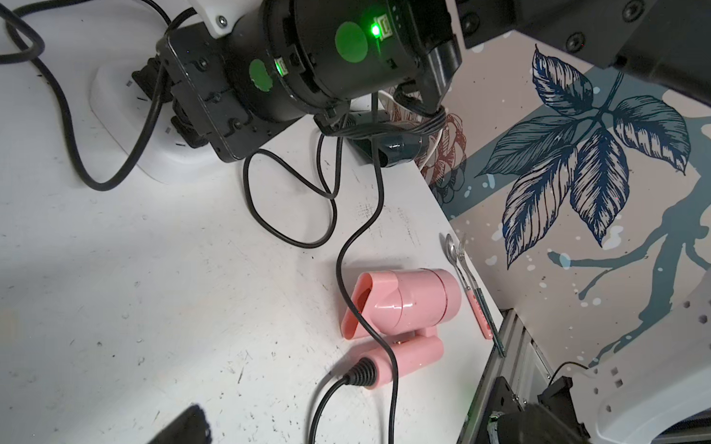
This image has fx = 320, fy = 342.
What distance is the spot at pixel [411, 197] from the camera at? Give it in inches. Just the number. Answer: 22.9
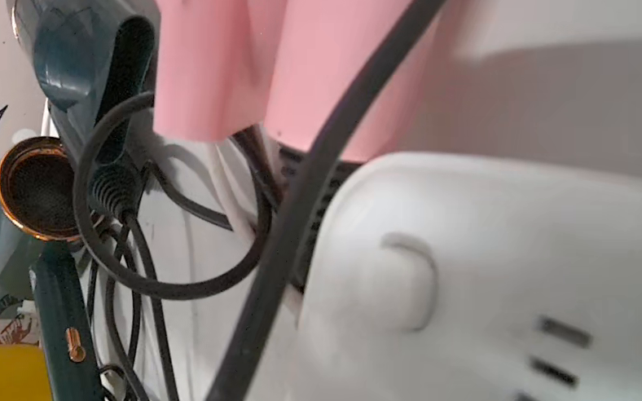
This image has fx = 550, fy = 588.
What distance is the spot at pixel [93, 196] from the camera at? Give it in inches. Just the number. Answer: 10.8
